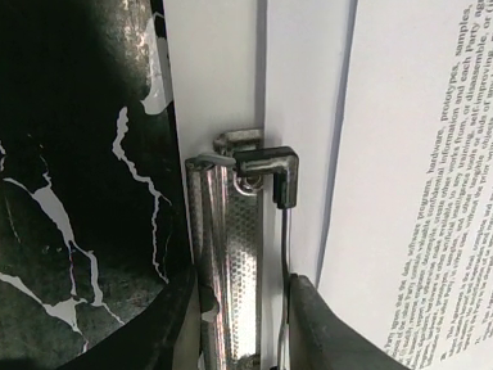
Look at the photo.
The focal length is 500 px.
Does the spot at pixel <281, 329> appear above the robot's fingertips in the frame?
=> no
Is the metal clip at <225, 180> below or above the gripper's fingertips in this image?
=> above
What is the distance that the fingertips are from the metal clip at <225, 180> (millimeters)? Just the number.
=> 37
